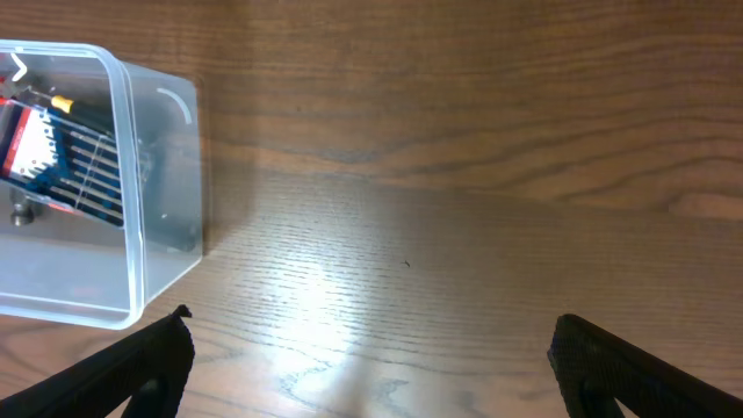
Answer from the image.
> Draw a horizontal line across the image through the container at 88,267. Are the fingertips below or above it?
In the image, the fingertips are below the container at 88,267.
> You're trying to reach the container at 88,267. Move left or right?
The container at 88,267? left.
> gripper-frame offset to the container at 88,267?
Go 27.9 cm left, 13.7 cm down and 23.8 cm forward.
